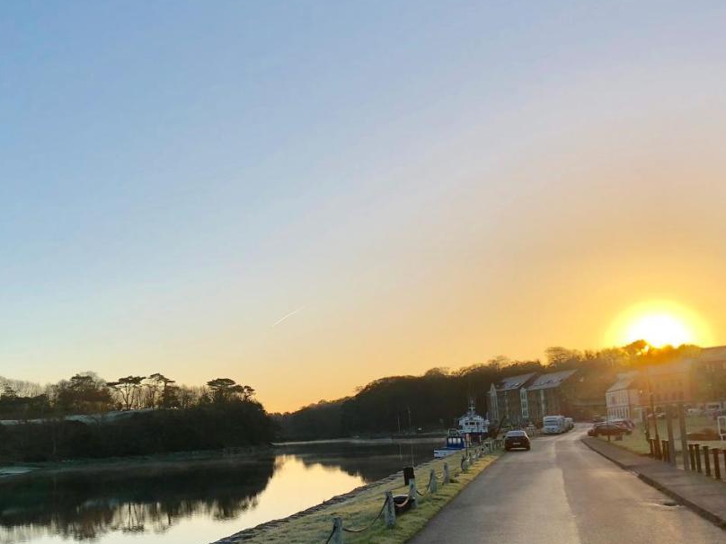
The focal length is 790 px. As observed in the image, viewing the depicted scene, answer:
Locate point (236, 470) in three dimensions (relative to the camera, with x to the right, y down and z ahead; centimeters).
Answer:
(-1130, 1786, 6884)

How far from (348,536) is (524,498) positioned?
7.34 meters

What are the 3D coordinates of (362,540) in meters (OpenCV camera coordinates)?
(-0.01, 5.32, 15.26)

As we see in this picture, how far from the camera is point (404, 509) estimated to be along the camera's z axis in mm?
20066

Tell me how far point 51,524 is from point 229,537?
13018 mm

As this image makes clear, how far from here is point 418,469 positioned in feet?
148

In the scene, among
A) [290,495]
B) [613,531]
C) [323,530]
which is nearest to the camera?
[613,531]

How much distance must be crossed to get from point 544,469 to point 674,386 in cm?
1832

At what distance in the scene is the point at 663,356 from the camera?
44.9 meters

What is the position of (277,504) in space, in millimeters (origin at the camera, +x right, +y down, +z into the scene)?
(-4189, 11369, 37599)

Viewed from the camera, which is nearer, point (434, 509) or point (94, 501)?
point (434, 509)

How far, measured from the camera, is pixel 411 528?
1687 cm

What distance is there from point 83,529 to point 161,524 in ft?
10.2

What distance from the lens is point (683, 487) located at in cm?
2256

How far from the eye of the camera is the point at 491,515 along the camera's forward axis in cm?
1892

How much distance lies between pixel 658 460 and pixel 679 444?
9.99 meters

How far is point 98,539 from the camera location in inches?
1067

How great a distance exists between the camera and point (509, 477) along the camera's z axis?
31.3 m

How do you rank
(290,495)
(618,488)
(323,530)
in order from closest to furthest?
(323,530) → (618,488) → (290,495)

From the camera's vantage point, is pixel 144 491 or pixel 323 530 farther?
pixel 144 491

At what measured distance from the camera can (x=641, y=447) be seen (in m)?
47.2

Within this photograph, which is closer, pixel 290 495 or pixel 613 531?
pixel 613 531

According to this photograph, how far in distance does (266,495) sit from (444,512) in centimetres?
2485
